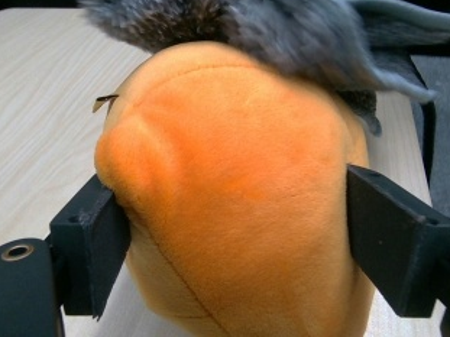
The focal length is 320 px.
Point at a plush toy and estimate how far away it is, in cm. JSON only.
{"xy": [240, 178], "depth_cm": 7.8}
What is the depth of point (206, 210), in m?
0.08
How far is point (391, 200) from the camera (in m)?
0.07
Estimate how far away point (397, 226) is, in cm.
7.1
